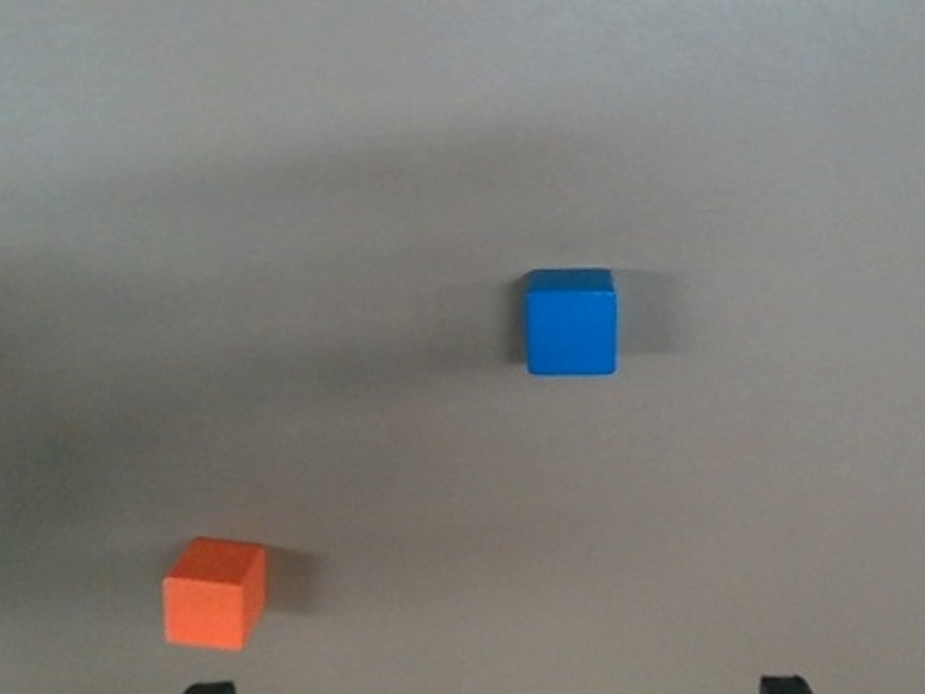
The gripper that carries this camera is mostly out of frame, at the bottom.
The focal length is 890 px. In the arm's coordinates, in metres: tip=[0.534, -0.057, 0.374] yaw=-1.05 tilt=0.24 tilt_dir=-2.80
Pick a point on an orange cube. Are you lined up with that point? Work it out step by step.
Orange cube: at (215, 590)
Spot straight below the gripper: (560, 249)
Error right in the picture ≈ -0.217 m
Error up in the picture ≈ -0.207 m
Picture right, in the arm's axes = (cos(yaw), sin(yaw)) = (cos(-1.05), sin(-1.05)) = (0.498, -0.867)
Picture up, in the arm's axes = (-sin(yaw), cos(yaw)) = (0.867, 0.498)
Move = error right * picture right + error up * picture up = -0.217 * (0.498, -0.867) + (-0.207) * (0.867, 0.498) = (-0.288, 0.085) m
Goal = tip + move = (0.534, -0.057) + (-0.288, 0.085) = (0.246, 0.028) m
Distance to move = sqrt((-0.288)^2 + 0.085^2) = 0.300 m
Lined up (within 0.02 m)? 0.300 >= 0.02, so no
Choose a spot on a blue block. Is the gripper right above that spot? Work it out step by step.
Blue block: at (569, 300)
Spot straight below the gripper: (560, 249)
Error right in the picture ≈ 0.006 m
Error up in the picture ≈ -0.017 m
Picture right, in the arm's axes = (cos(yaw), sin(yaw)) = (cos(-1.05), sin(-1.05)) = (0.498, -0.867)
Picture up, in the arm's axes = (-sin(yaw), cos(yaw)) = (0.867, 0.498)
Move = error right * picture right + error up * picture up = 0.006 * (0.498, -0.867) + (-0.017) * (0.867, 0.498) = (-0.012, -0.014) m
Goal = tip + move = (0.534, -0.057) + (-0.012, -0.014) = (0.522, -0.071) m
Distance to move = sqrt((-0.012)^2 + (-0.014)^2) = 0.018 m
Lined up (within 0.02 m)? 0.018 < 0.02, so yes
